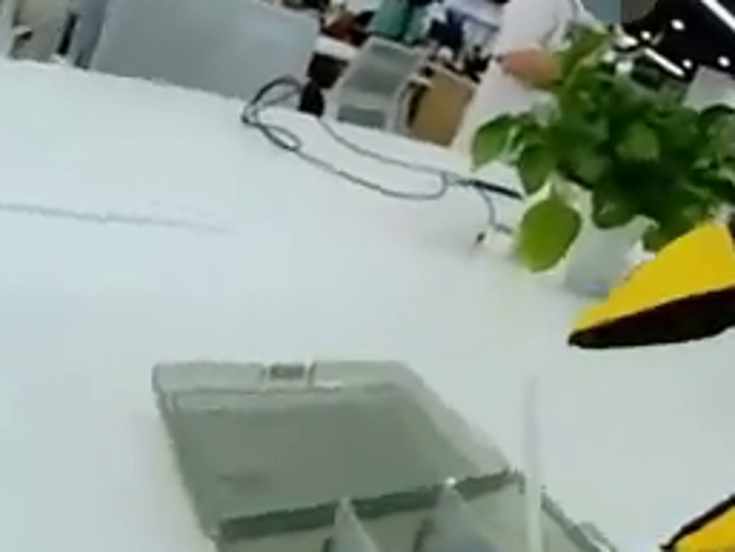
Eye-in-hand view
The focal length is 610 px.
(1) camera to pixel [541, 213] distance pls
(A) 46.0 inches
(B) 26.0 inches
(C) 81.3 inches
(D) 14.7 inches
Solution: B
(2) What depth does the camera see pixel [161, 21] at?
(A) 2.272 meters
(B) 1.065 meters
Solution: B
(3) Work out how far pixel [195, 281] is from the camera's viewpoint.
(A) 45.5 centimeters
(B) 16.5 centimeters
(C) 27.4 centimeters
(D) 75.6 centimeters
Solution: A
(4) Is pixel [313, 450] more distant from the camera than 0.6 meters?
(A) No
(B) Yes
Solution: A
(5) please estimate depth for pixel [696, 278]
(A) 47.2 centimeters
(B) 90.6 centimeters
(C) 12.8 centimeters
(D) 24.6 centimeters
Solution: C
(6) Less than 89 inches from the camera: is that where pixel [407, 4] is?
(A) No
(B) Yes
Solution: A
